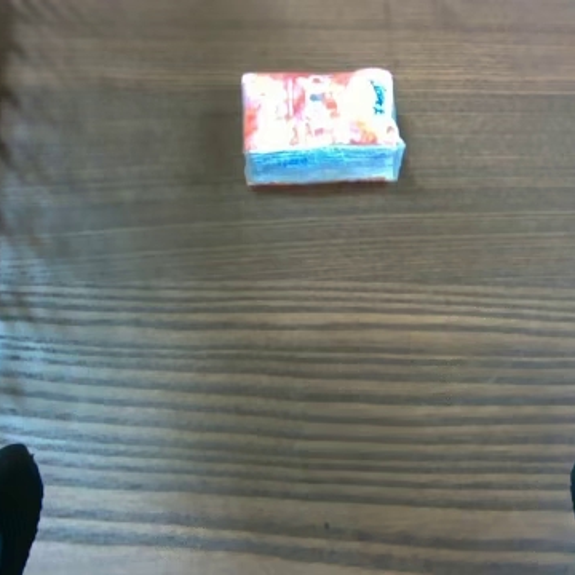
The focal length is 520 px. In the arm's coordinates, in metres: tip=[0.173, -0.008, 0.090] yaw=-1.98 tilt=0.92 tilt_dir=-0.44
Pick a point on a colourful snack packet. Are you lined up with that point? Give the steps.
Colourful snack packet: pixel (320, 120)
Spot straight below the gripper: (295, 509)
Error right in the picture ~ 0.007 m
Error up in the picture ~ 0.163 m
Picture right, in the arm's axes = (cos(yaw), sin(yaw)) = (cos(-1.98), sin(-1.98)) = (-0.398, -0.917)
Picture up, in the arm's axes = (-sin(yaw), cos(yaw)) = (0.917, -0.398)
Move = error right * picture right + error up * picture up = 0.007 * (-0.398, -0.917) + 0.163 * (0.917, -0.398) = (0.147, -0.071) m
Target = tip + move = (0.173, -0.008) + (0.147, -0.071) = (0.320, -0.079) m
Distance to move = sqrt(0.147**2 + (-0.071)**2) = 0.163 m
Lined up (within 0.02 m)? 0.163 >= 0.02, so no
